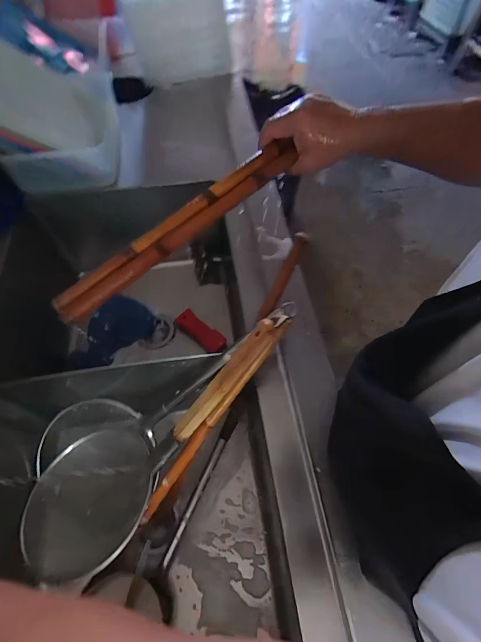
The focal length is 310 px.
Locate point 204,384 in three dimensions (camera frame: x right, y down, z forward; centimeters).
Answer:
(-6.5, 11.3, 55.3)

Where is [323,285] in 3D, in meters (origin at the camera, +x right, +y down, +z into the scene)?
(0.451, -0.195, 1.688)

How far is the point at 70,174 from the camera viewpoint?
0.722 m

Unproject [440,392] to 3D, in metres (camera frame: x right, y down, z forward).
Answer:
(0.151, 0.054, 0.236)

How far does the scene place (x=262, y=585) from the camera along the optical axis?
61.4 centimetres

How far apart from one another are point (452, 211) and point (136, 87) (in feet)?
5.308

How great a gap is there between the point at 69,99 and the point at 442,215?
173.7 cm

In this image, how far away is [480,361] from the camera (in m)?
0.214

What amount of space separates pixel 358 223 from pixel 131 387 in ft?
4.655

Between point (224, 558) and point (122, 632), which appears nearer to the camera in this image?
point (122, 632)

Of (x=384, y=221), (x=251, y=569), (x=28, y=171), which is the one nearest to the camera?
(x=251, y=569)

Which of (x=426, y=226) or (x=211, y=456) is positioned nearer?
(x=211, y=456)

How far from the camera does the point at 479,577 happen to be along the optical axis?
14.2 centimetres

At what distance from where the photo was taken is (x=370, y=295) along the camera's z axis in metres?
1.734

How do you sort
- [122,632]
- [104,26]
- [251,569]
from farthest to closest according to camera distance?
[104,26], [251,569], [122,632]

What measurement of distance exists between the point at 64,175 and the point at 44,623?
788 mm

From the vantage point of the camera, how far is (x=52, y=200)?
2.478ft

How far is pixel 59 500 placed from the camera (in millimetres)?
642

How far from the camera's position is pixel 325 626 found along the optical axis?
1.441 ft

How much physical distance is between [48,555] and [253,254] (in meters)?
0.733

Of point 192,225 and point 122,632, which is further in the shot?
point 192,225

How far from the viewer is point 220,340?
85.7cm

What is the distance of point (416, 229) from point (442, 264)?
262mm
